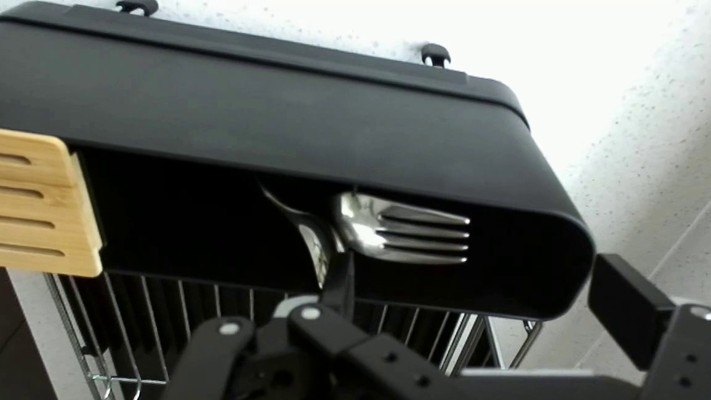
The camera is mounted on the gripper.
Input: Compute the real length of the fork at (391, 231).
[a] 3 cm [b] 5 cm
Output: b
